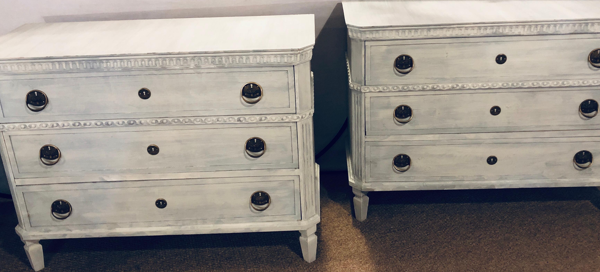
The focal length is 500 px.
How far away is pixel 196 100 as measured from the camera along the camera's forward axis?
4.67 feet

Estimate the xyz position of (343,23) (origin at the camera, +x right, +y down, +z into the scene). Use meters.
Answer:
(0.17, -0.44, 1.92)

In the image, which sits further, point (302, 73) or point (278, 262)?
point (278, 262)

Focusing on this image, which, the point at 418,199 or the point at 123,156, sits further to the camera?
the point at 418,199

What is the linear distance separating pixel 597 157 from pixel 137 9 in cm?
174

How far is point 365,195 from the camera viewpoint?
1.82m

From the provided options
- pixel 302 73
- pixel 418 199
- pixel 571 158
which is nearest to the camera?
pixel 302 73

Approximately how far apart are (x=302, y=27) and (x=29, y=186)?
970mm

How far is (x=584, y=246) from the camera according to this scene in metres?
1.65

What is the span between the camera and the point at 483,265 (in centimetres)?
159

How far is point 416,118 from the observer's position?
162cm

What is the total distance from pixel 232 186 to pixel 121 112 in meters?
0.39

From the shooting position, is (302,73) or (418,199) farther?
(418,199)

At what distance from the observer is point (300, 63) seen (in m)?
1.37

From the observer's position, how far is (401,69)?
5.05 feet

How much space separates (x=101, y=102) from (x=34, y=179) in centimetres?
35

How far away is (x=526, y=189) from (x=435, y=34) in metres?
0.90

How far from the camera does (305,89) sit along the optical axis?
1410mm

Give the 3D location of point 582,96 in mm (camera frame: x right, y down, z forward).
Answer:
(911, -128, 1568)

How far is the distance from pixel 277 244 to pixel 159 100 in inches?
26.4

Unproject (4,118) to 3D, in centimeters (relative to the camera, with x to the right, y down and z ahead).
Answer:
(-84, -5, 144)

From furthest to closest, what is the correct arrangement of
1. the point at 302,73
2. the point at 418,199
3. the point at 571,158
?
the point at 418,199
the point at 571,158
the point at 302,73

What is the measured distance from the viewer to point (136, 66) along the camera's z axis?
137cm
